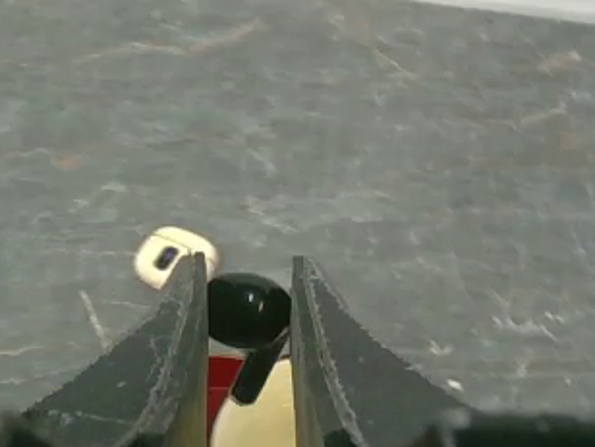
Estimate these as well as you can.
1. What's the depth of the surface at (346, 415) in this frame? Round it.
The surface at (346, 415) sits about 8 centimetres away.
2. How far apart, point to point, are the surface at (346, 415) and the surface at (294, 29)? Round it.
Straight line: 63 centimetres.
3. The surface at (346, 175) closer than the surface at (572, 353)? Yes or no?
no
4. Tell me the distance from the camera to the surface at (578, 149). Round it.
The surface at (578, 149) sits about 54 centimetres away.
